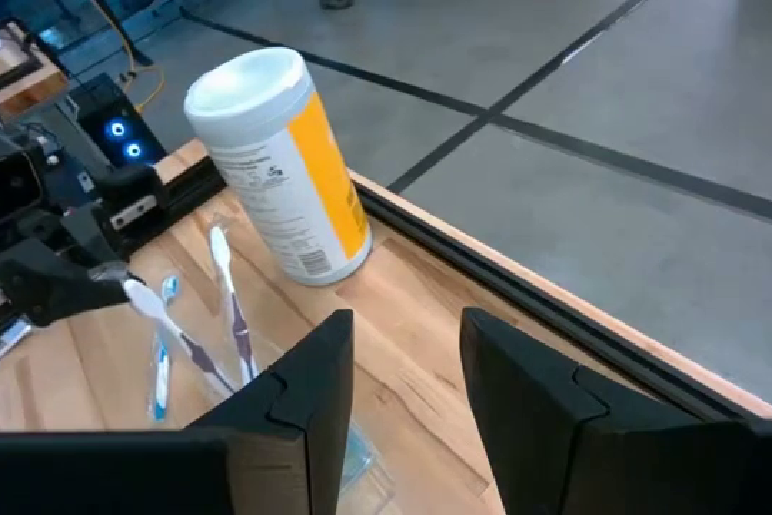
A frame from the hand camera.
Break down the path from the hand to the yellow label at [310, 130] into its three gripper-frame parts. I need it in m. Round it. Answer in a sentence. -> To bring the fingertips to the yellow label at [310, 130], the gripper must move 0.06 meters left, 0.02 meters up and 0.29 meters forward.
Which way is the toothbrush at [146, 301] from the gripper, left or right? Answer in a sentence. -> The side of the gripper that the toothbrush at [146, 301] is on is the left.
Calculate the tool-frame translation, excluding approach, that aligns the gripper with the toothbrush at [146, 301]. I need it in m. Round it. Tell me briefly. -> It's 0.15 meters left and 0.07 meters down.
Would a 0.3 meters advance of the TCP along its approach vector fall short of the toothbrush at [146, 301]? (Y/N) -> N
